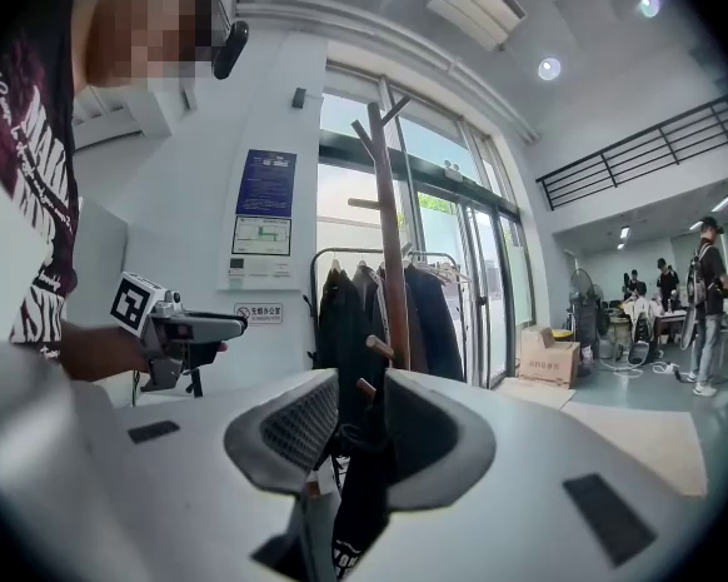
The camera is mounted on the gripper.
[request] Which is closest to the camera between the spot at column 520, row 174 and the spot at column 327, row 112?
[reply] The spot at column 327, row 112.
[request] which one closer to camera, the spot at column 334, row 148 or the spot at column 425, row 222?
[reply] The spot at column 334, row 148.
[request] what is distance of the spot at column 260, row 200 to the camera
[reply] About 0.88 m.
